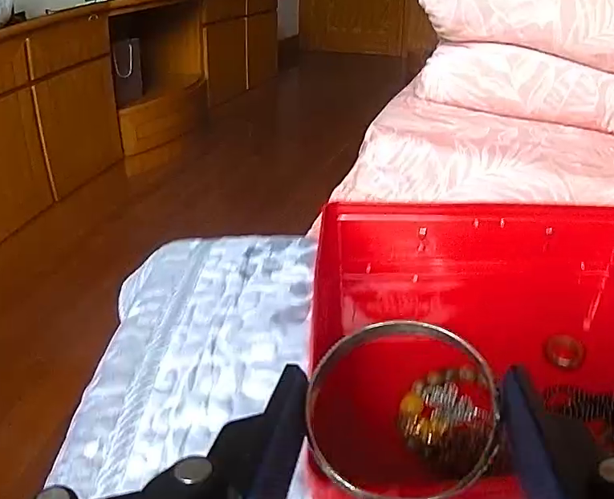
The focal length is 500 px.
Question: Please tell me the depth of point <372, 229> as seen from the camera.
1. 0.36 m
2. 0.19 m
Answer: 1

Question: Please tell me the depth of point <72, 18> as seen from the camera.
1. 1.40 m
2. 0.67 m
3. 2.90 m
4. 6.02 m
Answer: 1

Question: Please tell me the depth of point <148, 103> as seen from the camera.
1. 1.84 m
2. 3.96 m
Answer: 1

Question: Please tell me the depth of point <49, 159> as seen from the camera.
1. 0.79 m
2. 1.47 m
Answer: 2

